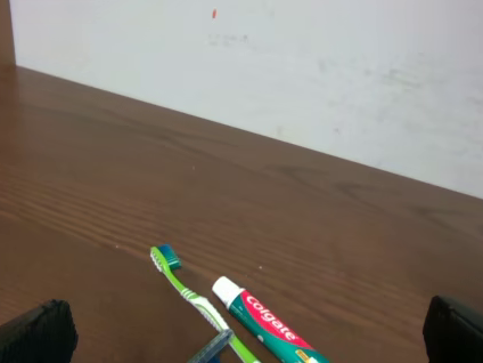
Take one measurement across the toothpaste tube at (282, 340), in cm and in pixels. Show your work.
True size ≈ 2.1 cm
Opposite edges: (273, 352), (292, 330)
Apparent size = sqrt((292 - 273)^2 + (352 - 330)^2) = 29 px
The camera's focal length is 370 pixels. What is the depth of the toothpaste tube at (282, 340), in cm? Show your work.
Distance = focal length * true size / apparent size = 370 * 2.1 / 29 = 26.8 cm
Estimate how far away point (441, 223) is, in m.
0.503
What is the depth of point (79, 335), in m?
0.263
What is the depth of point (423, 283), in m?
0.387
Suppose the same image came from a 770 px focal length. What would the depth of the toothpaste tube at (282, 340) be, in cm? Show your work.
Distance = focal length * true size / apparent size = 770 * 2.1 / 29 = 55.8 cm
